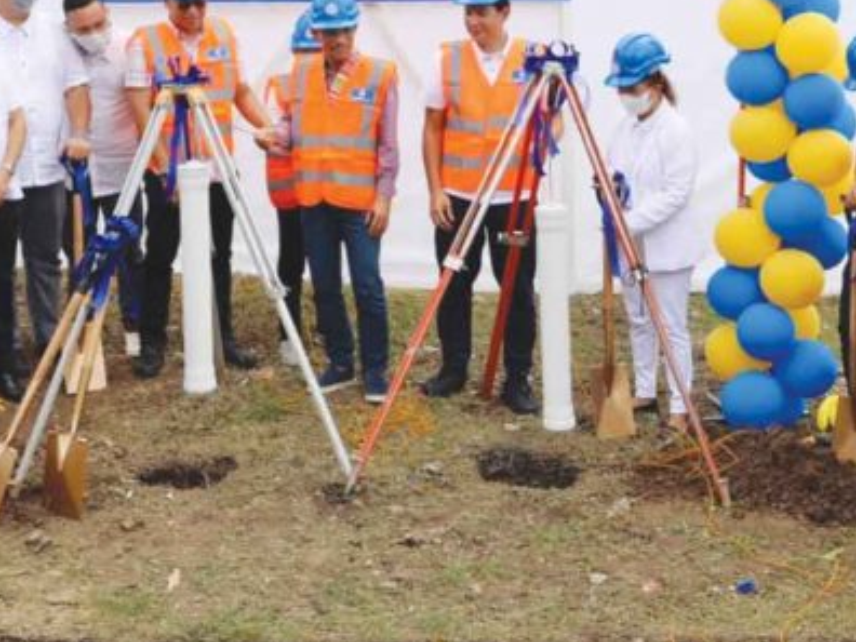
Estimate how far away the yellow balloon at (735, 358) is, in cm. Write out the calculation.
Edge pixels: (720, 323), (762, 370)
Actual size ~ 24.1 cm
Size in pixels = sqrt((762 - 720)**2 + (370 - 323)**2) = 63 px
Focal length ~ 1530 px
Depth = focal length * actual size / size in pixels = 1530 * 24.1 / 63 = 585.3 cm
